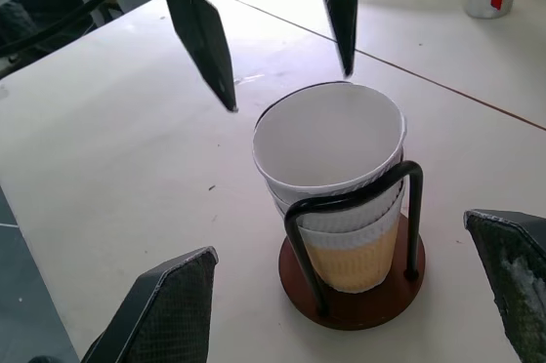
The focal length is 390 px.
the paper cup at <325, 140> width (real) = 7.0 cm
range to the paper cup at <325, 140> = 19.7 cm
